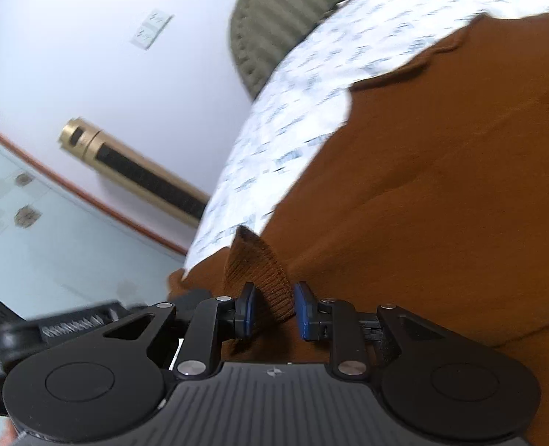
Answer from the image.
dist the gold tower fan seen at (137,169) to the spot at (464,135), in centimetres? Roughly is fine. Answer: 90 cm
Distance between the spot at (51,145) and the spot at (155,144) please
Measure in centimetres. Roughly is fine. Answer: 52 cm
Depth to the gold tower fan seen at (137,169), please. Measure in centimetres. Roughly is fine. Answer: 82 cm
